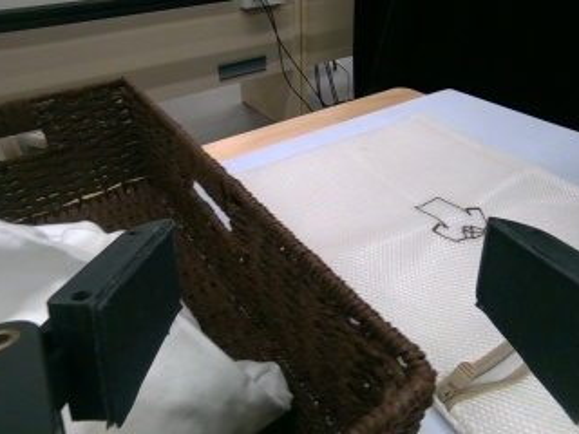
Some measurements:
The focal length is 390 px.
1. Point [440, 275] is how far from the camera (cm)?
Roughly 31.3 cm.
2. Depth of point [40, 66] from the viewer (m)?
Roughly 1.123 m.
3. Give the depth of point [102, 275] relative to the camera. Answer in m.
Roughly 0.072 m.
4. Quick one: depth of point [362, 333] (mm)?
Roughly 155 mm.
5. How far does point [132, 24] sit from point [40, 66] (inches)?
Roughly 11.7 in.
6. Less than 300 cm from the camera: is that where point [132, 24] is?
Yes.
